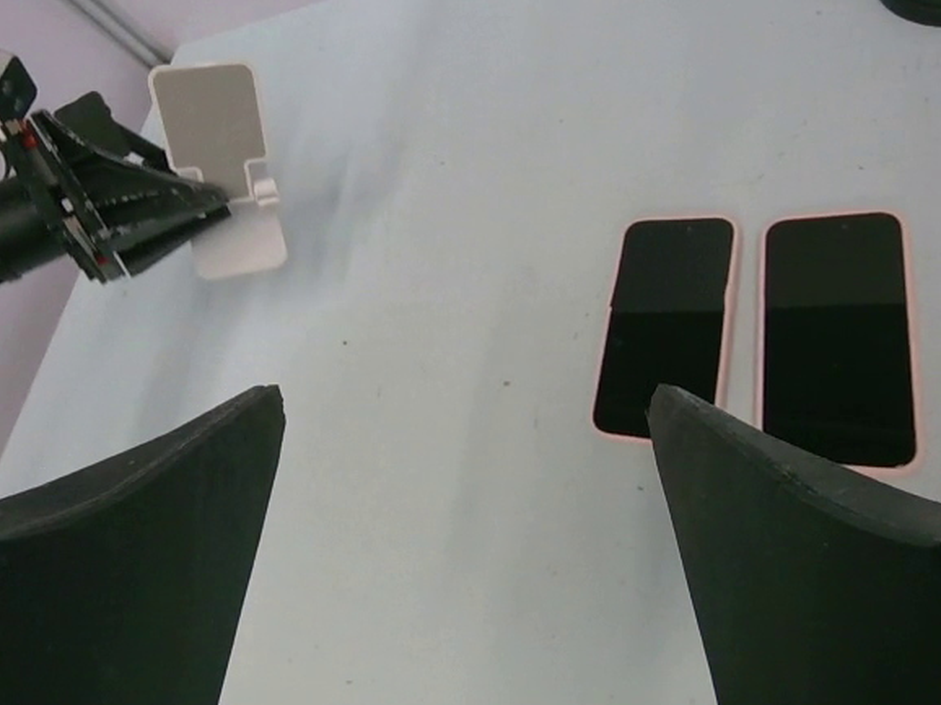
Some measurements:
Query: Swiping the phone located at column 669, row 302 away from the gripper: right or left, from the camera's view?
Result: right
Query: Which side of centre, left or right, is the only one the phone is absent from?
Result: left
